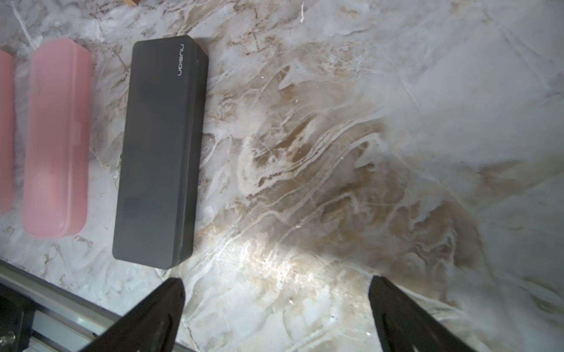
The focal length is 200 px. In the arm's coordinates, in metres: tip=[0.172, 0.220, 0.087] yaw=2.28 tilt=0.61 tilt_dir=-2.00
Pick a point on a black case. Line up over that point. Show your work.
Black case: pixel (155, 213)
Spot straight below the gripper: (304, 247)
Error right in the image ≈ -0.130 m
Error up in the image ≈ 0.025 m
Image right, in the arm's axes = (cos(yaw), sin(yaw)) = (cos(2.28), sin(2.28)) = (-0.651, 0.759)
Image up, in the arm's axes = (-sin(yaw), cos(yaw)) = (-0.759, -0.651)
Move = error right × image right + error up × image up = -0.130 × (-0.651, 0.759) + 0.025 × (-0.759, -0.651) = (0.066, -0.115) m
Target = tip + move = (0.172, 0.220) + (0.066, -0.115) = (0.238, 0.105) m
Distance to move = √(0.066² + (-0.115)²) = 0.133 m
Lined up to begin with (within 0.02 m)? 0.133 ≥ 0.02, so no
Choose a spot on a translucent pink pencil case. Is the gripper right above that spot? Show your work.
Translucent pink pencil case: pixel (55, 177)
Spot straight below the gripper: (304, 247)
Error right in the image ≈ -0.271 m
Error up in the image ≈ 0.056 m
Image right, in the arm's axes = (cos(yaw), sin(yaw)) = (cos(2.28), sin(2.28)) = (-0.651, 0.759)
Image up, in the arm's axes = (-sin(yaw), cos(yaw)) = (-0.759, -0.651)
Move = error right × image right + error up × image up = -0.271 × (-0.651, 0.759) + 0.056 × (-0.759, -0.651) = (0.134, -0.242) m
Target = tip + move = (0.172, 0.220) + (0.134, -0.242) = (0.306, -0.022) m
Distance to move = √(0.134² + (-0.242)²) = 0.277 m
Lined up (within 0.02 m)? 0.277 ≥ 0.02, so no
